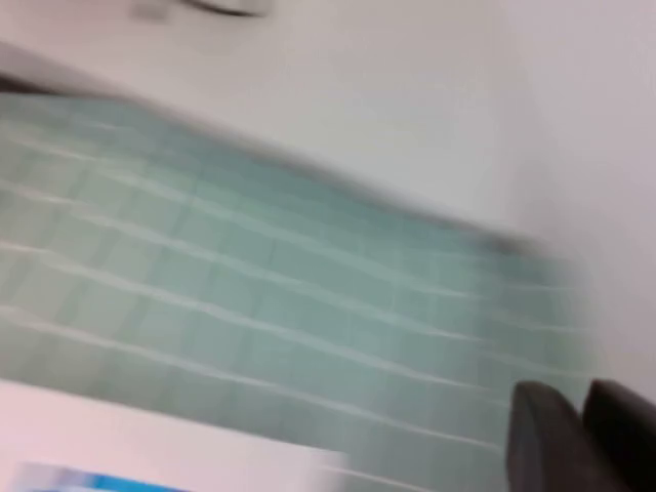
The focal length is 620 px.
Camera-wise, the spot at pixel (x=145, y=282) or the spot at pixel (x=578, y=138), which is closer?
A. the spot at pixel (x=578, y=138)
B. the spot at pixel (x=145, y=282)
B

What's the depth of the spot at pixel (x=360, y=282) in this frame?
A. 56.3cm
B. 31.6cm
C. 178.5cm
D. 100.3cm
A

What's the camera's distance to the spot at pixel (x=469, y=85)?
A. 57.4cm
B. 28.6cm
A

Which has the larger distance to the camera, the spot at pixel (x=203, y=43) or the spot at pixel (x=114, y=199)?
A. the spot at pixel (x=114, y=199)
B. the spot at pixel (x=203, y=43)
B

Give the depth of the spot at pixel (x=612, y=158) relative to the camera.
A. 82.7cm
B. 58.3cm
B

